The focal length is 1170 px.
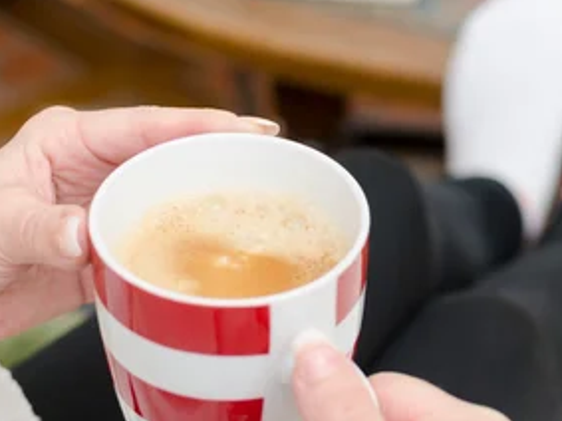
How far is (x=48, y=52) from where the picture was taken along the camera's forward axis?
7.55 ft

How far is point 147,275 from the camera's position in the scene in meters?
0.50

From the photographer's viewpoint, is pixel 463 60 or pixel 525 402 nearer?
pixel 525 402

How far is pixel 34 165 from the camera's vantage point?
0.58m

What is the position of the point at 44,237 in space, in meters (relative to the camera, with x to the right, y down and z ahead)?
(-0.11, 0.01, 0.52)

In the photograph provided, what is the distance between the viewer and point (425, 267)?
0.89 meters

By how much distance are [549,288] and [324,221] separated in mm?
446

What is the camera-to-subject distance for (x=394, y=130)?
1.71m

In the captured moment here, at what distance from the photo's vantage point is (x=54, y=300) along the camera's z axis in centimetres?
66

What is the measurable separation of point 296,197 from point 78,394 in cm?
28

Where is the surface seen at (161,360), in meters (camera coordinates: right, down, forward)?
(-0.05, 0.06, 0.47)

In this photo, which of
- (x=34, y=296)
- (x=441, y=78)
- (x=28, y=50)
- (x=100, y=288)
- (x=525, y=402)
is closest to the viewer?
(x=100, y=288)

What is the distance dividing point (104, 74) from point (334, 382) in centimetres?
184

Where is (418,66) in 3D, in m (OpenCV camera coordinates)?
(0.12, -0.13, 1.05)

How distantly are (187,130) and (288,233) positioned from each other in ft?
0.26

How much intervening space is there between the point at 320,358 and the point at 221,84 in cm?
175

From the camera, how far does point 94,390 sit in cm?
75

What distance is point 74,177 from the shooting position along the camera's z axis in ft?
1.97

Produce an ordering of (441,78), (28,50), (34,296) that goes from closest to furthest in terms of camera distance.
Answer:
(34,296)
(441,78)
(28,50)

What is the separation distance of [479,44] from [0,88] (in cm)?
125

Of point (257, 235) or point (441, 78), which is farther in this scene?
point (441, 78)

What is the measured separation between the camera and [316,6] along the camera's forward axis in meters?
1.12

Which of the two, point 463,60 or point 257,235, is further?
point 463,60
